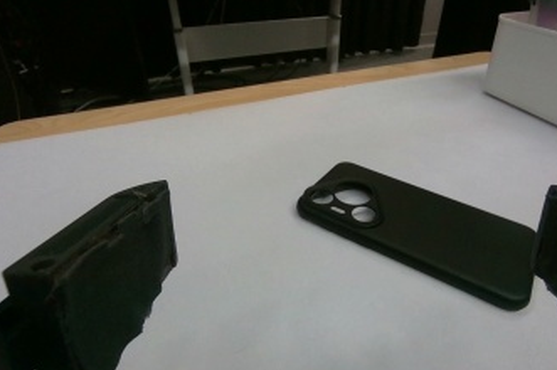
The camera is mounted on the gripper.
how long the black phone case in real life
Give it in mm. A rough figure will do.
158

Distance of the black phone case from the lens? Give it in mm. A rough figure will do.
250

